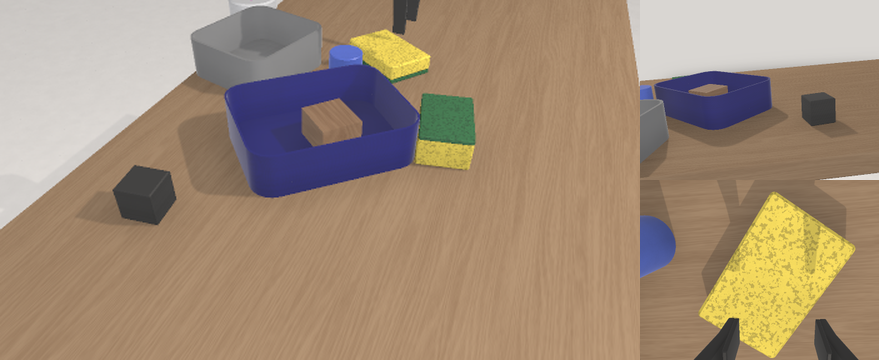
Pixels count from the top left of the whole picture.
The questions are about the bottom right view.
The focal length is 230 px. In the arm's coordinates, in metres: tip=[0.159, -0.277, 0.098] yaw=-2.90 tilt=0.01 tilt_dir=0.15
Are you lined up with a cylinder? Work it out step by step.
Cylinder: at (640, 247)
Spot straight below the gripper: (777, 307)
Gap right in the image ≈ -0.086 m
Gap up in the image ≈ 0.049 m
Image right, in the arm's axes = (cos(yaw), sin(yaw)) = (cos(-2.90), sin(-2.90)) = (-0.971, -0.239)
Image up, in the arm's axes = (-sin(yaw), cos(yaw)) = (0.239, -0.971)
Move = gap right × image right + gap up × image up = -0.086 × (-0.971, -0.239) + 0.049 × (0.239, -0.971) = (0.095, -0.027) m
Goal = tip + move = (0.159, -0.277) + (0.095, -0.027) = (0.254, -0.304) m
Distance to move = √(0.095² + (-0.027)²) = 0.099 m
Lined up (within 0.02 m)? 0.099 ≥ 0.02, so no
